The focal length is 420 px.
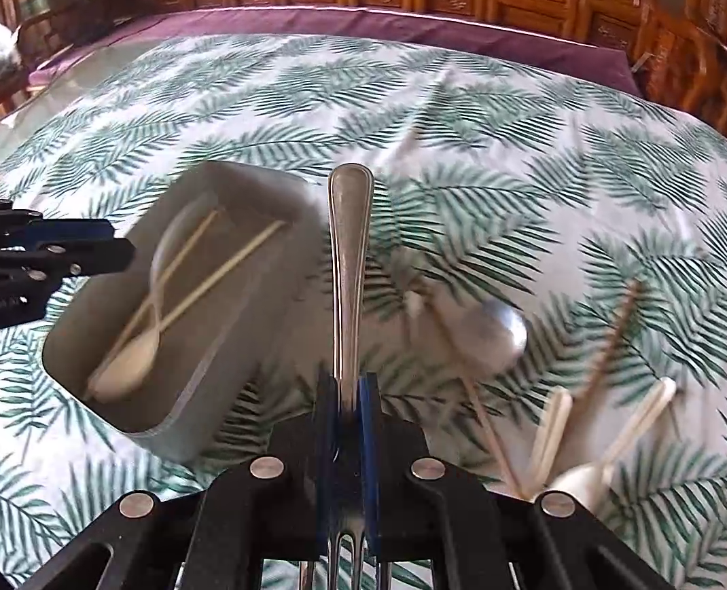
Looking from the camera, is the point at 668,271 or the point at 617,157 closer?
the point at 668,271

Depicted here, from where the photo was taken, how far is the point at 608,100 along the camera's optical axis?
48.2 cm

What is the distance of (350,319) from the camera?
0.450 feet

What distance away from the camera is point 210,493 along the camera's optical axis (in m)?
0.07

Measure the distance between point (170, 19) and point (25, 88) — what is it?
71.9cm

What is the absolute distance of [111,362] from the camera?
25.7 cm

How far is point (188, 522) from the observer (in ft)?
0.23

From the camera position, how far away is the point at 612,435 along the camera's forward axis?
0.23 metres

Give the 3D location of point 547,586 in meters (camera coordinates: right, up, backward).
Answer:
(0.032, -0.051, -0.055)

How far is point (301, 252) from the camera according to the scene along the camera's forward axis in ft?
0.91

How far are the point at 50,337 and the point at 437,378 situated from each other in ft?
0.83

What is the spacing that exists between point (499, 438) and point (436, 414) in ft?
0.14

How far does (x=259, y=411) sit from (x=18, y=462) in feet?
0.66

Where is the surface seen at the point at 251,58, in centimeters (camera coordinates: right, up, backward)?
(-17.7, 37.7, -57.5)

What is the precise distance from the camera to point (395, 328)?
0.28 m

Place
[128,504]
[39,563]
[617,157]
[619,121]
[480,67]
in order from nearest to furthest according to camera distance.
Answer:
1. [128,504]
2. [39,563]
3. [617,157]
4. [619,121]
5. [480,67]

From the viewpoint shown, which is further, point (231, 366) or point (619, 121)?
point (619, 121)

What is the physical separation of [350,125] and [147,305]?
28.2 centimetres

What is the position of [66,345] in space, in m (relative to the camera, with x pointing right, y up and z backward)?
(-0.199, -0.036, -0.230)

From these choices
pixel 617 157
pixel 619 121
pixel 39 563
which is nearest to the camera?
pixel 39 563

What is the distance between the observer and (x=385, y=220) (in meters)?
0.34

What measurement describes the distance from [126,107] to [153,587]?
65.4cm

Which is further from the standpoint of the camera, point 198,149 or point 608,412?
point 198,149
